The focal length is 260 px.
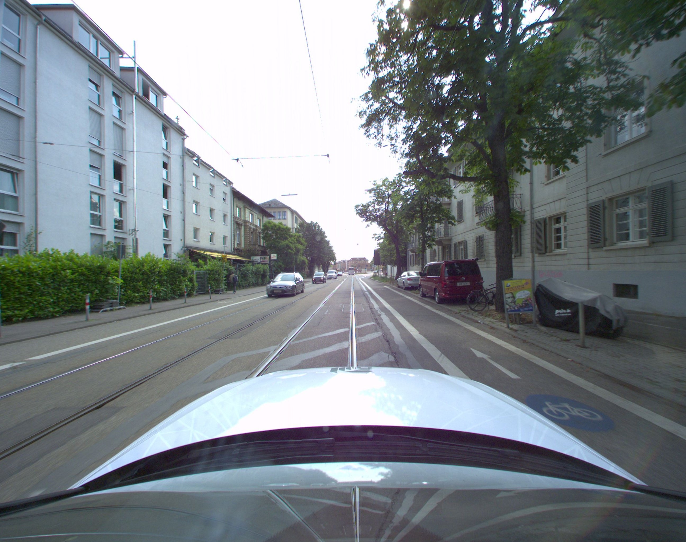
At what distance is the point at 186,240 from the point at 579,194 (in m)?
30.1

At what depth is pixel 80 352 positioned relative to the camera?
505 centimetres

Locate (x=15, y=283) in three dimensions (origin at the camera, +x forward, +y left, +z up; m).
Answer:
(8.31, 10.76, -0.44)

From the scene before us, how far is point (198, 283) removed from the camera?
18993 millimetres

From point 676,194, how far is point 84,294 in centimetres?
2012

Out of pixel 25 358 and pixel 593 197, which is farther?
pixel 593 197

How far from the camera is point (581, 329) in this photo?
5780 mm

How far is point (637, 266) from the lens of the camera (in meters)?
8.10

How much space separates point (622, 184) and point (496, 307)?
5809 mm

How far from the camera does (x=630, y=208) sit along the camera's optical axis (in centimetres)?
845

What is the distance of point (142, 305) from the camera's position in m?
13.0

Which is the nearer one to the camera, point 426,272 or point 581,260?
point 581,260

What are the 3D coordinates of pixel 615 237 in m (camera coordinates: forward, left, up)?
(8.98, -9.35, 1.09)

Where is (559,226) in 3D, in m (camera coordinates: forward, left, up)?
(11.63, -9.56, 1.93)

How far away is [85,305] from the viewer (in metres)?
10.5

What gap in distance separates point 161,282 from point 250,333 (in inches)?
470

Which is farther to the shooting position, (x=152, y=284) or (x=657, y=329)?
(x=152, y=284)

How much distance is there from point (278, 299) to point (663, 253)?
49.0ft

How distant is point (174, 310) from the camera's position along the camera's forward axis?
1150 centimetres

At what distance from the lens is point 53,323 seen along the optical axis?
27.4ft

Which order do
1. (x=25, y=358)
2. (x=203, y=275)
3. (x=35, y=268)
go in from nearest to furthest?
(x=25, y=358) → (x=35, y=268) → (x=203, y=275)

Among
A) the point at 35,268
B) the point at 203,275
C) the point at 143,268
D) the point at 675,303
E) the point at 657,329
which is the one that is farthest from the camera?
the point at 203,275

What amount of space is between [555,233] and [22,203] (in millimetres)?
26566
